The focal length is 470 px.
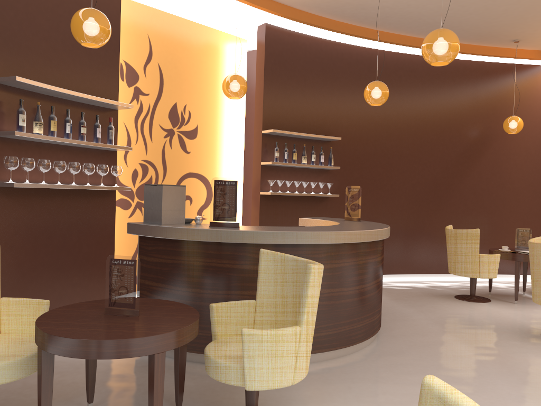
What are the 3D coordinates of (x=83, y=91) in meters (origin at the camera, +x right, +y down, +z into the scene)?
(-1.88, -1.13, 4.72)

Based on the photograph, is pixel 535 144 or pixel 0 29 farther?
pixel 535 144

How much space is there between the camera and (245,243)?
3704mm

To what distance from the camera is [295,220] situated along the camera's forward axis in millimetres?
7059

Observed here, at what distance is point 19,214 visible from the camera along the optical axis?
13.6 ft

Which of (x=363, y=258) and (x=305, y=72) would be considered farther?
(x=305, y=72)

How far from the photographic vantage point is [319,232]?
3778mm

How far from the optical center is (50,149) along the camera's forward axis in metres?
4.43

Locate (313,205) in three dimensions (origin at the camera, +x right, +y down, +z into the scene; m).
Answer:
(0.66, 0.04, 7.22)

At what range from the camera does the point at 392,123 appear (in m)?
7.77

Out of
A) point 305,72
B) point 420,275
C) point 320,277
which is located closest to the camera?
point 320,277

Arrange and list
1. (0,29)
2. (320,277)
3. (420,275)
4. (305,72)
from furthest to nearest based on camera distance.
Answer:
(420,275)
(305,72)
(0,29)
(320,277)

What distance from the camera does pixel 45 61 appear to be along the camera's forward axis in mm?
4343

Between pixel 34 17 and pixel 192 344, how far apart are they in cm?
321

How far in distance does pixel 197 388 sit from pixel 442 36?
3.25 metres

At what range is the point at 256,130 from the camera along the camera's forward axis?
6.76 m

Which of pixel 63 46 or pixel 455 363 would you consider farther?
pixel 63 46

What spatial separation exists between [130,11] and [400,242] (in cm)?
540

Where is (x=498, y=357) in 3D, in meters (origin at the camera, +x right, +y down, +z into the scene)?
(2.04, 1.38, 4.19)

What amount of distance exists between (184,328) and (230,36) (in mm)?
5682

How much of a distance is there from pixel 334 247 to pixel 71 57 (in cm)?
314

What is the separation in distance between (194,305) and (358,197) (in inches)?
99.6

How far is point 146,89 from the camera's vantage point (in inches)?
243
